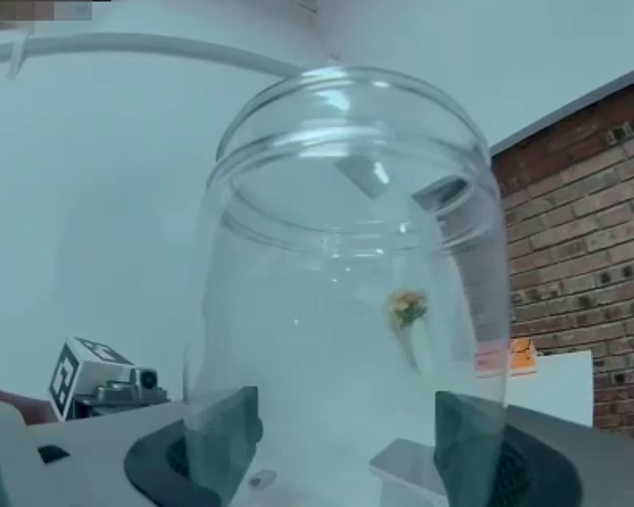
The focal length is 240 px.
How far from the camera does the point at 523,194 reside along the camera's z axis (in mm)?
638

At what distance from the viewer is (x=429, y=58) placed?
73.7 centimetres

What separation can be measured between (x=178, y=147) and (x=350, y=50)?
3.492 ft

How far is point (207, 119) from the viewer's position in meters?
0.737

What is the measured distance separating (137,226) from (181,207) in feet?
0.415

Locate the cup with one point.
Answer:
[340,367]

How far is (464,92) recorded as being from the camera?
65.6cm

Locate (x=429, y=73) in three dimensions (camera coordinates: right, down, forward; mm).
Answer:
(417, -708, 752)

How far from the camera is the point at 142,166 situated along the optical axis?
595 mm

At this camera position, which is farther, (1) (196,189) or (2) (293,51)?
(2) (293,51)

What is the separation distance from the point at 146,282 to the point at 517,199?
1139 millimetres

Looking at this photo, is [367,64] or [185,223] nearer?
[185,223]

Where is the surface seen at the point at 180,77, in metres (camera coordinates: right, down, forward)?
(-0.513, -0.645, 0.727)

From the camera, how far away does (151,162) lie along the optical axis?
0.612m

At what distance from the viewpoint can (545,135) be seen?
54.6 centimetres

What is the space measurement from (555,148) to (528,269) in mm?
422

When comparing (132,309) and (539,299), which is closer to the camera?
(132,309)

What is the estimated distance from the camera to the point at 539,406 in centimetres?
29.8
